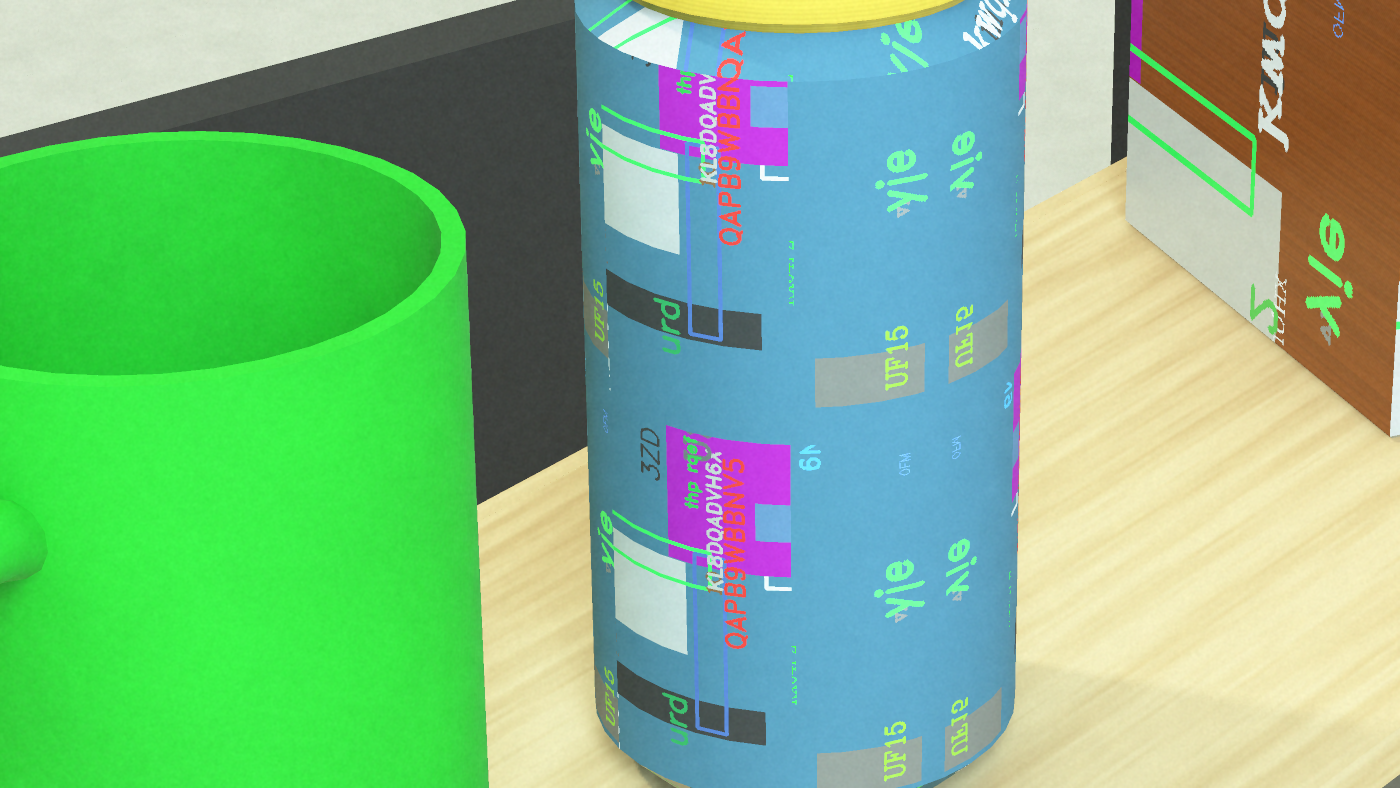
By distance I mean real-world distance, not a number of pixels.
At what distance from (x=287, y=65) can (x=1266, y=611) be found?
18.01 inches

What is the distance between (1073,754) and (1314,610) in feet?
0.193

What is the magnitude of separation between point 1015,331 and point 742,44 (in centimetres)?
6.5

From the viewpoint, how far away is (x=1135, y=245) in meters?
0.810

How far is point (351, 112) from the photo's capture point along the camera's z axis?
3.544 feet

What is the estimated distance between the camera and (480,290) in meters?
1.124

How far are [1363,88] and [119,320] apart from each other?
0.234 meters

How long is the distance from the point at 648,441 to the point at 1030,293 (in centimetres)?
19.6

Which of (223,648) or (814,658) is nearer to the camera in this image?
(223,648)

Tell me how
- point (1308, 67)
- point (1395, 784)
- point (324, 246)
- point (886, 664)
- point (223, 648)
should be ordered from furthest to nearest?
point (1395, 784) → point (1308, 67) → point (886, 664) → point (324, 246) → point (223, 648)

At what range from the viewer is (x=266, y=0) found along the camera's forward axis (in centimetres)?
456.1

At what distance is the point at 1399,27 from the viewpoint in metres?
0.709

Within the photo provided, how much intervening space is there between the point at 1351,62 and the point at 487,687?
18.0 cm

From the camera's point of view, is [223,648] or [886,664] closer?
[223,648]

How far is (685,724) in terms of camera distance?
24.61 inches

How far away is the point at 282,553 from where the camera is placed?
0.525 metres

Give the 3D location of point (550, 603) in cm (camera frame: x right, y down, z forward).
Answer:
(-2.3, 3.3, 69.1)

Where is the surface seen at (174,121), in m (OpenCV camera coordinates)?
(-0.125, -0.065, 1.054)

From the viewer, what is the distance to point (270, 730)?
0.534 meters

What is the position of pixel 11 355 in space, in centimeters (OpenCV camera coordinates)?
(-9.0, -0.5, 58.0)

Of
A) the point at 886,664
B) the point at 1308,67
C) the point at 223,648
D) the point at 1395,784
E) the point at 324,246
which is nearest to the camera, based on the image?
the point at 223,648

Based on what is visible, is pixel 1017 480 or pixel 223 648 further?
pixel 1017 480

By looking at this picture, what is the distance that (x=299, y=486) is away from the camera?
1.715 ft
